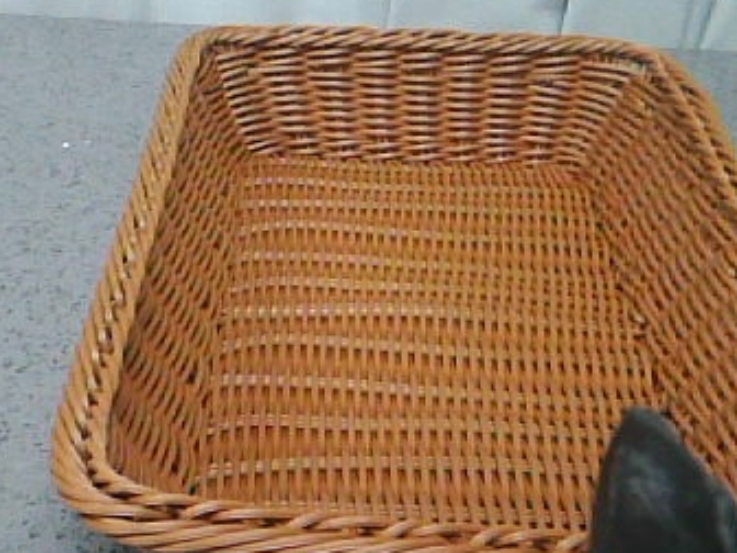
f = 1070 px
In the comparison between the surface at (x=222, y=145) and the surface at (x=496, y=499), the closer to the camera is the surface at (x=496, y=499).
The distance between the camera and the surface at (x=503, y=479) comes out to 14.5in.
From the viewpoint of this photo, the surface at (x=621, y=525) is 3.9in away.
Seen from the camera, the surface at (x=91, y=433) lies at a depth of 11.2in.
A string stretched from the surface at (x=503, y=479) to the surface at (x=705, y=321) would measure 4.0in.
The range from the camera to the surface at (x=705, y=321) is 16.1in.
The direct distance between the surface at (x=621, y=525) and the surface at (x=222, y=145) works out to 16.8in.
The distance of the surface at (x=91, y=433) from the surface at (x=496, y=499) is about 5.6in.
